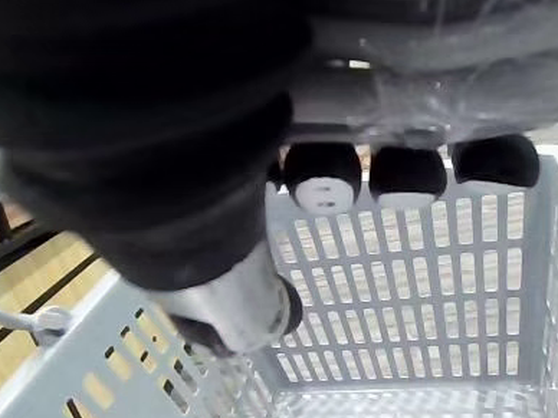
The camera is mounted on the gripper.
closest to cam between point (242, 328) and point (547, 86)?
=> point (547, 86)
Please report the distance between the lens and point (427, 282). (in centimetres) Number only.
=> 31.1
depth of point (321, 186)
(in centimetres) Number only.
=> 10.4
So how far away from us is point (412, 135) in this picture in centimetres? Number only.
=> 7.6
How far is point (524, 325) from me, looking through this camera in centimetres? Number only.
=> 29.6
